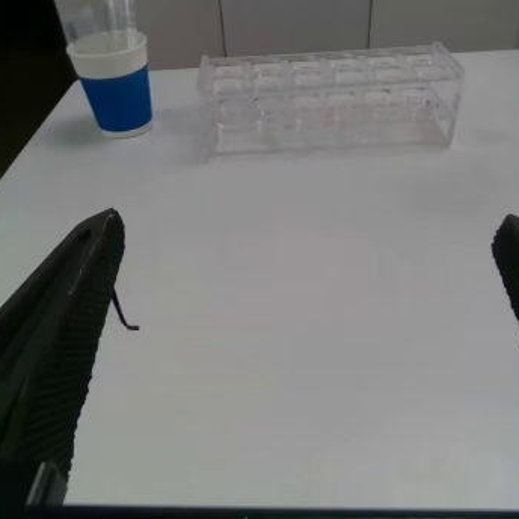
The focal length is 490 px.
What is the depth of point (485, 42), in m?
1.125
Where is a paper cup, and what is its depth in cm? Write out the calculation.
Pixel: (109, 64)
Opposite edges: (105, 34), (114, 136)
Span in pixels = √((114 - 105)² + (136 - 34)²) = 102 px
True span ≈ 10.1 cm
Depth = focal length × true span / span in pixels = 490 × 10.1 / 102 = 48.5 cm
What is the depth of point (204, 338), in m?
0.310
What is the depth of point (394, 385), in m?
0.277
